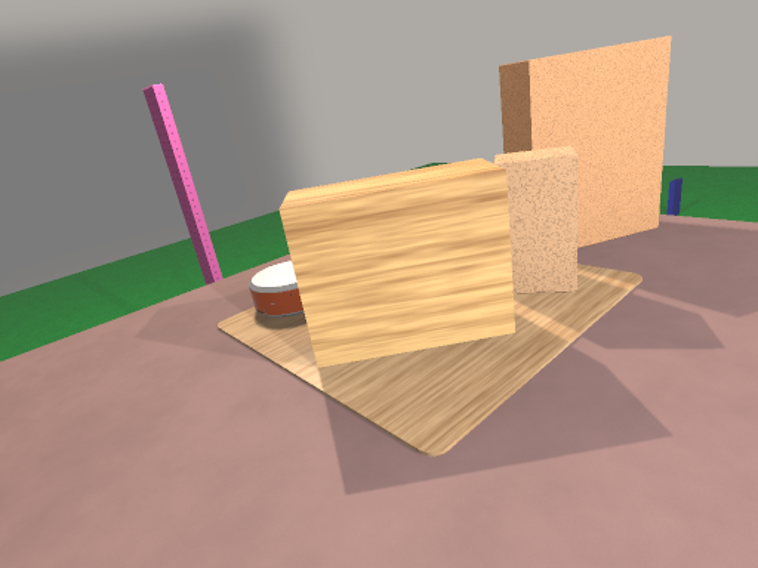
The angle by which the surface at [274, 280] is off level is 1 deg.
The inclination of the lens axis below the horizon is 22 deg.
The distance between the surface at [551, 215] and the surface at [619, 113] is 18 centimetres.
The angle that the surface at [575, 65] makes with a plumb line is 0 deg.
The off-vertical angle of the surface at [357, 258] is 0 deg.
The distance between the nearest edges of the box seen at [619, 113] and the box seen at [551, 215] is 5 centimetres.
